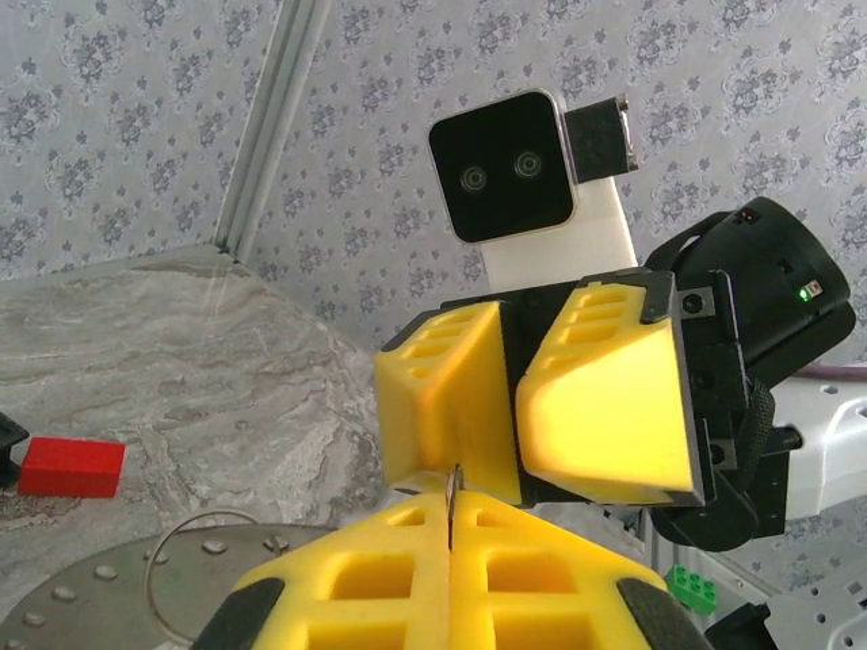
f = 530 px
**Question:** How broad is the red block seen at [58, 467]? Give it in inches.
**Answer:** 1.6 inches.

